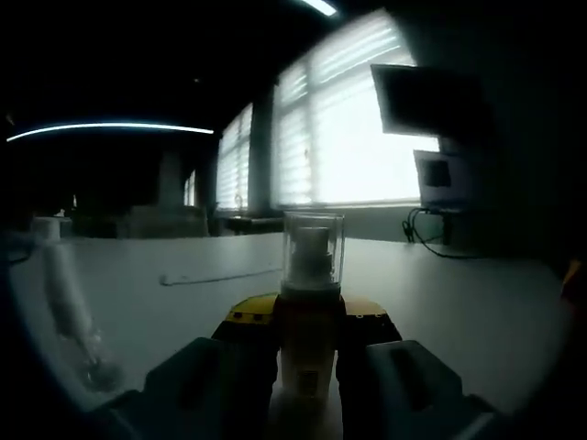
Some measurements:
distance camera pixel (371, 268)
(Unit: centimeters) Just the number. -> 39
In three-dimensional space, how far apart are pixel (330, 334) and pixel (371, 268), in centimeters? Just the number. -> 33
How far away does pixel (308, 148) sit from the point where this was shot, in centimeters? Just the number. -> 179
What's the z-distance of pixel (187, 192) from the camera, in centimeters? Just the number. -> 407
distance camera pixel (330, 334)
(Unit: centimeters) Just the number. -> 9
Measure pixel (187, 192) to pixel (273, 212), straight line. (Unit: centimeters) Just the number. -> 308
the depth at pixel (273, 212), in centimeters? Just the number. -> 217
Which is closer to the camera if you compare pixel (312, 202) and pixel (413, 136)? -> pixel (413, 136)
